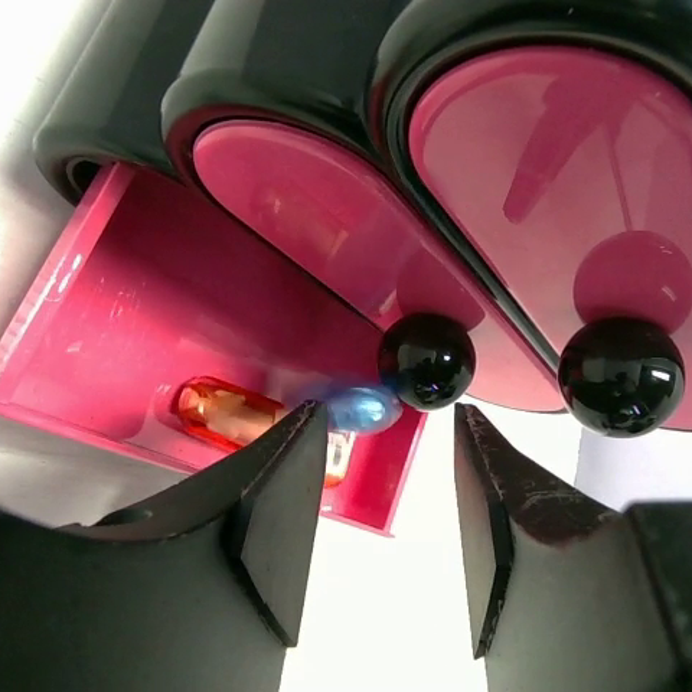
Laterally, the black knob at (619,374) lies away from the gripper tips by 5.6 centimetres to the right.
